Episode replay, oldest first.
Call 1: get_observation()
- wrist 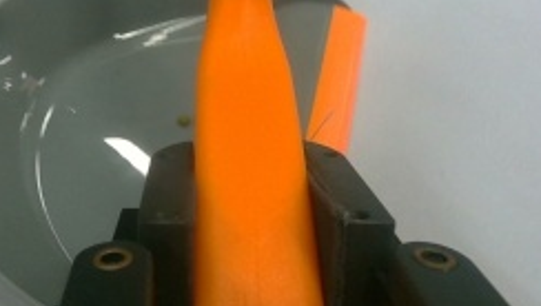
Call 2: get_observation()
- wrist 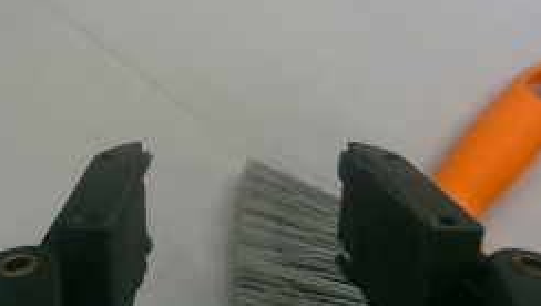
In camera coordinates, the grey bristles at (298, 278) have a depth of 16 centimeters.
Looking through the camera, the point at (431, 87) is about 22 centimeters away.
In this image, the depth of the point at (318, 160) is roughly 19 centimeters.
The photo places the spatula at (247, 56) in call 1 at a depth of 12 centimeters.
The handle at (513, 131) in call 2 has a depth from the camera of 20 centimeters.
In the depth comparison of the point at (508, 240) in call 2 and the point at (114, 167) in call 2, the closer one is the point at (114, 167) in call 2.
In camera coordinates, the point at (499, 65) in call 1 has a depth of 22 centimeters.
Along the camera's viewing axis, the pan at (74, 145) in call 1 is 19 centimeters out.
